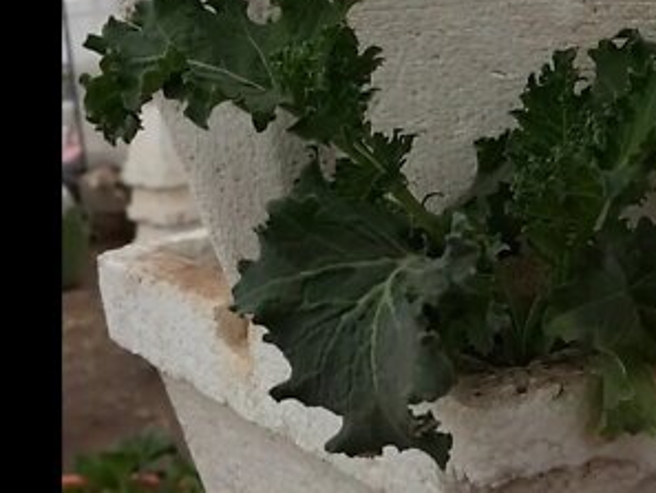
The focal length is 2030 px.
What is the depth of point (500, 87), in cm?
97.8
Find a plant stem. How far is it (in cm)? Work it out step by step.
Pixel: (394, 189)
Opposite edges: (345, 138), (442, 244)
Size in the image = sqrt((442 - 345)^2 + (244 - 138)^2) = 144 px
Real size ≈ 6.6 cm
Depth = focal length * real size / size in the image = 2030 * 6.6 / 144 = 93.0 cm
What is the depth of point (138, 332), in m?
1.06
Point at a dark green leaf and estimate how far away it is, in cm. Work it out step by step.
Pixel: (354, 315)
Opposite edges: (297, 182), (442, 465)
Size in the image = sqrt((442 - 297)^2 + (465 - 182)^2) = 318 px
Real size ≈ 13.8 cm
Depth = focal length * real size / size in the image = 2030 * 13.8 / 318 = 88.1 cm
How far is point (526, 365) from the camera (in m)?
0.94
